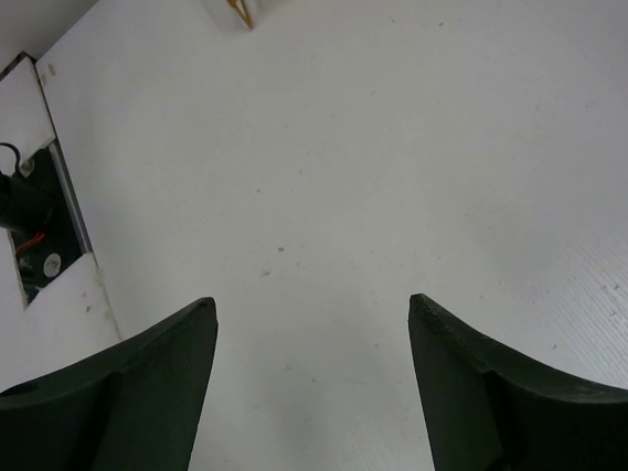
Ranking the point at (153,417) and the point at (586,307) by depth, the farther comes out as the point at (586,307).
The distance between the lens and the point at (102,15) is 0.65 meters.
Between the point at (134,241) and the point at (130,376), the greater distance from the camera belongs to the point at (134,241).
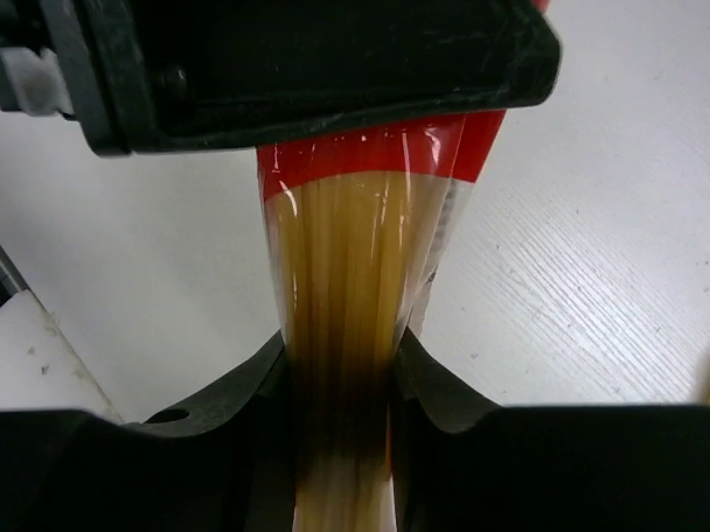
Ranking the point at (13,362) and the point at (327,223) by depth, the farther comes out as the point at (13,362).
The distance between the lens and the point at (381,2) is 0.08 meters.
Between the point at (493,309) and the point at (238,140), the greater distance from the camera belongs to the point at (493,309).
